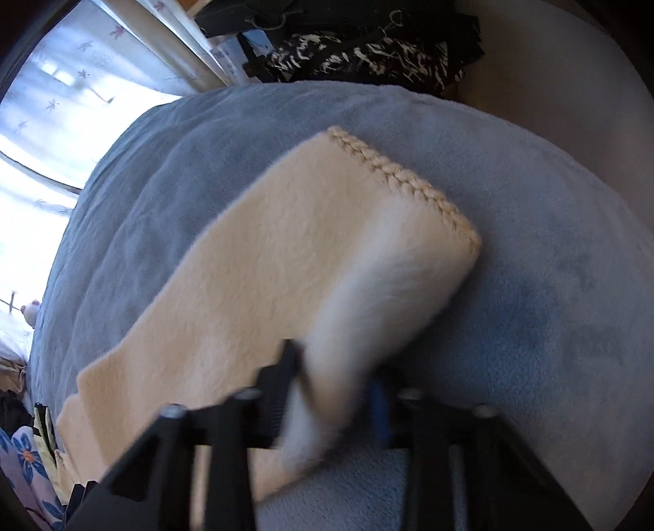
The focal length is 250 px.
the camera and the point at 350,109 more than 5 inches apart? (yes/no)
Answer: yes
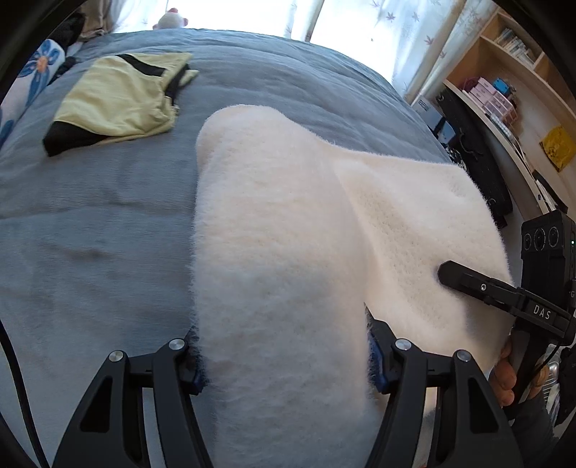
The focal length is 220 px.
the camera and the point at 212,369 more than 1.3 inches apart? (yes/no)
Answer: yes
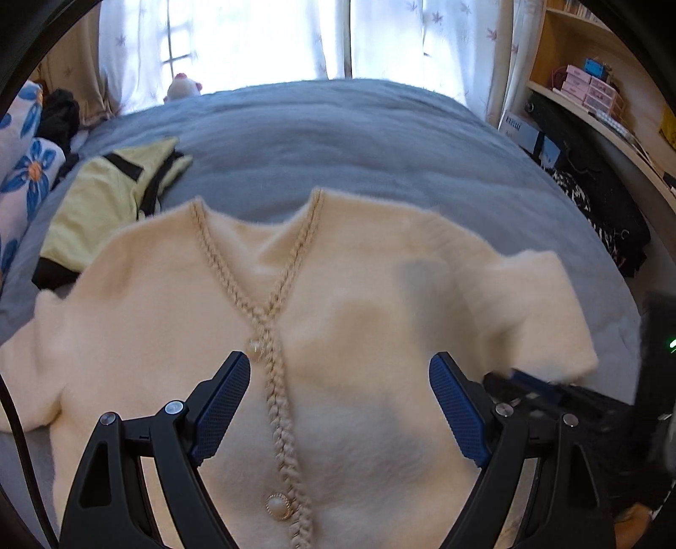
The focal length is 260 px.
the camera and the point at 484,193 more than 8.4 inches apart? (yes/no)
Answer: yes
